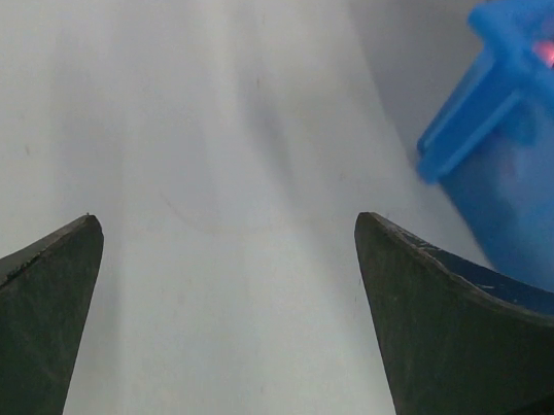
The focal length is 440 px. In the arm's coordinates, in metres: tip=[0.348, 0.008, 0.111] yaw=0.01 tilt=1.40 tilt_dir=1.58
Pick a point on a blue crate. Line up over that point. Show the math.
Blue crate: at (551, 185)
Going straight down, the gripper lands at: (222, 297)
Error right in the image ≈ 0.149 m
Error up in the image ≈ 0.034 m
Image right, in the arm's axes = (cos(yaw), sin(yaw)) = (cos(0.01), sin(0.01)) = (1.000, 0.010)
Image up, in the arm's axes = (-sin(yaw), cos(yaw)) = (-0.010, 1.000)
Move = error right × image right + error up × image up = 0.149 × (1.000, 0.010) + 0.034 × (-0.010, 1.000) = (0.149, 0.035) m
Goal = tip + move = (0.348, 0.008) + (0.149, 0.035) = (0.497, 0.043) m
Distance to move = √(0.149² + 0.035²) = 0.153 m
Lined up before the move (within 0.02 m)? 0.153 ≥ 0.02, so no
